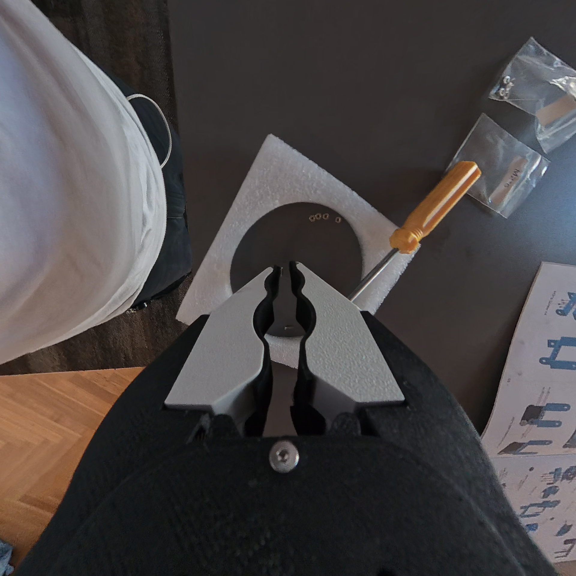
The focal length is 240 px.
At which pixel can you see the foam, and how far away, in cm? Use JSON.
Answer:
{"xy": [289, 174], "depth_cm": 13.4}

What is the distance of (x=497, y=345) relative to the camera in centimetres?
21.2

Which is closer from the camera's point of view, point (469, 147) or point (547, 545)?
point (469, 147)

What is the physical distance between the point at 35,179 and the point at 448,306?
29.4 cm

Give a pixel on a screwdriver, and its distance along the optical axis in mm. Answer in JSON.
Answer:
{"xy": [433, 205], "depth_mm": 143}

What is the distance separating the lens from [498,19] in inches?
5.44

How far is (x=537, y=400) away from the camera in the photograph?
0.226 m

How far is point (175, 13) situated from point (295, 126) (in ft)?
0.249

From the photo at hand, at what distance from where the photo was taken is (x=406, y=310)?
0.620 ft

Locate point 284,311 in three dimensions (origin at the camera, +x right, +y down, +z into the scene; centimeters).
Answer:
(-0.2, 1.7, 17.5)

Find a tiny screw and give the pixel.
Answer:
[281, 270]

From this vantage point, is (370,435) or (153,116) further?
(153,116)

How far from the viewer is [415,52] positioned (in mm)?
138

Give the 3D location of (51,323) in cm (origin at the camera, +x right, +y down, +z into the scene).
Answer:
(-20.5, 3.1, 20.9)

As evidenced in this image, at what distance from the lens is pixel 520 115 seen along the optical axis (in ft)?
0.509

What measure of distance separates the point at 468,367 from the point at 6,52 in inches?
14.58

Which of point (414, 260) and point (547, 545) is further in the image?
point (547, 545)

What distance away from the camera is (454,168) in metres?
0.149

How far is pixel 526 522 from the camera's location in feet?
1.000

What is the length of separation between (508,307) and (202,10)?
0.935ft
